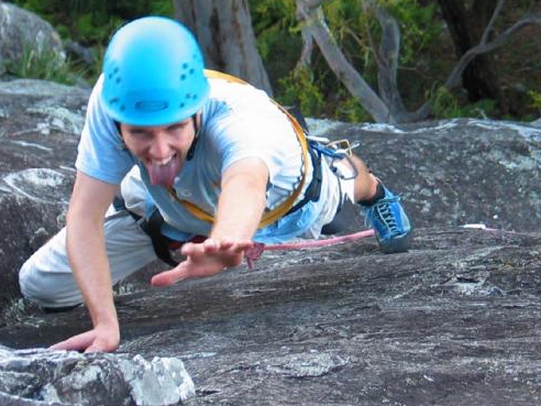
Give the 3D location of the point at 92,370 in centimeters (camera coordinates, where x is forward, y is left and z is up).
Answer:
(243, 36, -34)

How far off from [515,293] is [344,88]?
10.4 m

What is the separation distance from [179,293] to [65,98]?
12.1 ft

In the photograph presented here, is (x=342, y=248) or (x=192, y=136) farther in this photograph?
(x=342, y=248)

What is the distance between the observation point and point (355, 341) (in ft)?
10.3

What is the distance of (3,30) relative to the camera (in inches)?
384

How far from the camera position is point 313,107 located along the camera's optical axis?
12959mm

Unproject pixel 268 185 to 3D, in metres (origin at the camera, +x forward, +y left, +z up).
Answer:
(3.65, 0.00, 0.05)

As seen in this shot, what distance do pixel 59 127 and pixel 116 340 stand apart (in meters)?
4.01

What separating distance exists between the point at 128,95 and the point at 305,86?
809cm

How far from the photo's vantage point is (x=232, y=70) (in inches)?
467

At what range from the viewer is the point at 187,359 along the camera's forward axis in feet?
10.3

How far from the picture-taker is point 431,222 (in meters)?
6.46

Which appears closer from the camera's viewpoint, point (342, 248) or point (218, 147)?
point (218, 147)

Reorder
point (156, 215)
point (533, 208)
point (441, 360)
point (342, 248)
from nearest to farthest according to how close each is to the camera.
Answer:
point (441, 360) < point (156, 215) < point (342, 248) < point (533, 208)

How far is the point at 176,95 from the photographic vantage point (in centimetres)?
314

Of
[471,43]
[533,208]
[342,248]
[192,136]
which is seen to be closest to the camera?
[192,136]

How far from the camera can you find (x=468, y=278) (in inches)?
156

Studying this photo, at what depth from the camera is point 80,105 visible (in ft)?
25.2

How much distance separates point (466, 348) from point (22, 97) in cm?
520

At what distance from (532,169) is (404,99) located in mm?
8233

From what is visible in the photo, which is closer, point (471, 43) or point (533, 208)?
point (533, 208)

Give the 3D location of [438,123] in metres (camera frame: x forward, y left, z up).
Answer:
(7.42, -1.05, 0.50)
